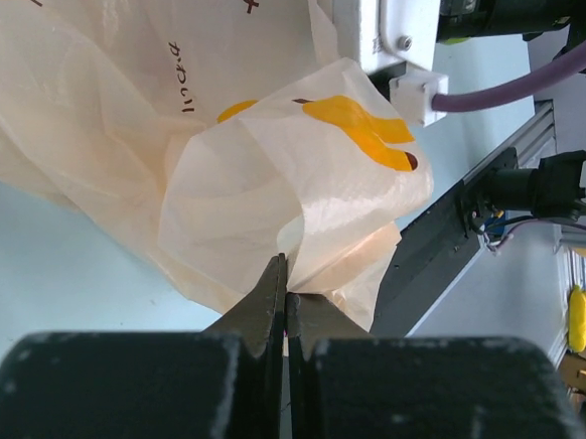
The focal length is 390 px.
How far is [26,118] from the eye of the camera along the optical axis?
0.699 feet

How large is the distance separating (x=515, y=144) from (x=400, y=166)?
2.150 ft

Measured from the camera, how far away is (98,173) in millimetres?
239

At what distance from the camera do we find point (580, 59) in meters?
0.129

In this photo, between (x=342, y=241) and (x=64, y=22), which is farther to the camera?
(x=64, y=22)

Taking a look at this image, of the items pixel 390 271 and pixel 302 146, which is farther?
pixel 390 271

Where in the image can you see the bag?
(267, 166)

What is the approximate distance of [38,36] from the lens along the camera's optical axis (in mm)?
214

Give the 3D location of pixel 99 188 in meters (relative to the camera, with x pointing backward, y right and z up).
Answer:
(-0.238, -0.118, 0.019)

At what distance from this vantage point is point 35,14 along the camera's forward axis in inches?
8.35

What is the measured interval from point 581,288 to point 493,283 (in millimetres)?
490

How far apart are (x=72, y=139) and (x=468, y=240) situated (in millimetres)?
527

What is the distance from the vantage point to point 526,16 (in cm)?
22.0

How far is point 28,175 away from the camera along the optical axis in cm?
22.2

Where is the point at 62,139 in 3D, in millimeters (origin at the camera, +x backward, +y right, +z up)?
(-226, -134, 47)

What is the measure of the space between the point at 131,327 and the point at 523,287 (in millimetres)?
711

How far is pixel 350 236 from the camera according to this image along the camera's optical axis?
112 mm
